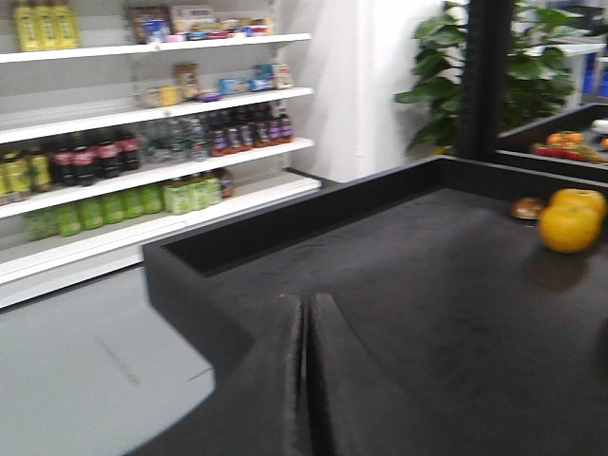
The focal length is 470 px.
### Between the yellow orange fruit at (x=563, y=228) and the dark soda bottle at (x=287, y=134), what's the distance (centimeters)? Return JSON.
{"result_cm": 221.5}

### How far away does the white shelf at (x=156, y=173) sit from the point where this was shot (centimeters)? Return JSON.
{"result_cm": 244.7}

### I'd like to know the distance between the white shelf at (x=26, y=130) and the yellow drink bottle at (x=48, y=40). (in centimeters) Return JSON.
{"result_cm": 41.0}

